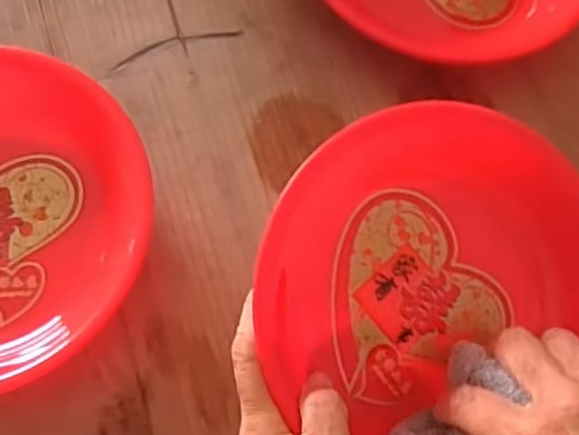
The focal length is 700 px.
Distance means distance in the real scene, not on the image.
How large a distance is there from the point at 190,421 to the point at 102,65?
0.220 meters

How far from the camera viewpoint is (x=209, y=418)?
37.3 centimetres

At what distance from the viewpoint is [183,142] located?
1.372 feet

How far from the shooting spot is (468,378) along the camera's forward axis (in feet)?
1.116

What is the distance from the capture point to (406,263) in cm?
37.2

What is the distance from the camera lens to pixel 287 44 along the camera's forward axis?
44.3cm

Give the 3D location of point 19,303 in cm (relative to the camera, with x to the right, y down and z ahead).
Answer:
(-14.8, 4.7, 38.1)

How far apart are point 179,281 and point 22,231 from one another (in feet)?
0.307

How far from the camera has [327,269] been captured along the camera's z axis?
1.179 ft

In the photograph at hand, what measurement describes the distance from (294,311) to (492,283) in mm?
115

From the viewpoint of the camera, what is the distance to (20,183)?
1.318 feet

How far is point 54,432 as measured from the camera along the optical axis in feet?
1.198

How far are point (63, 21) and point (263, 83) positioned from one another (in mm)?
134

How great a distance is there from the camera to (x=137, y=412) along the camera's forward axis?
371 mm

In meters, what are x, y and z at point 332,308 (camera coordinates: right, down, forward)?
(0.022, 0.046, 0.361)

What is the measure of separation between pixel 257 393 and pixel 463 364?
10.3 centimetres

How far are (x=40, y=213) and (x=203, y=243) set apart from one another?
9.5 centimetres

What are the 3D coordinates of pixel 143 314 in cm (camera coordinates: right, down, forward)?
(-8.1, 5.3, 38.7)
